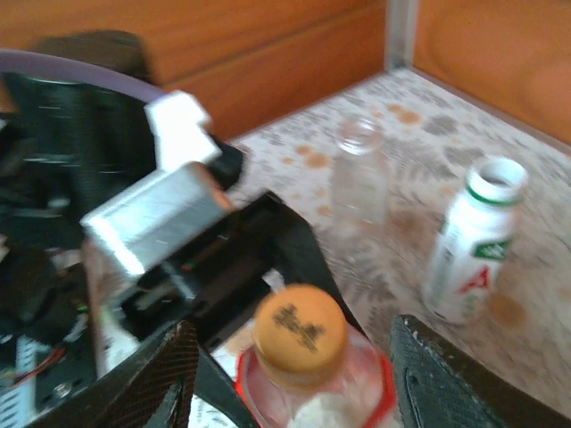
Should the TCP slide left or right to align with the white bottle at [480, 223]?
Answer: Right.
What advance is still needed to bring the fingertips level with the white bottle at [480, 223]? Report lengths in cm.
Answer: 16.9 centimetres.
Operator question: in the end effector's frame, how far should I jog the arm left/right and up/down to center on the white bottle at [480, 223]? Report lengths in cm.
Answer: Right 14.9 centimetres and down 5.5 centimetres.
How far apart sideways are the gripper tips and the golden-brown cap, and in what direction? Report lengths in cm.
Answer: Right 0.2 centimetres.
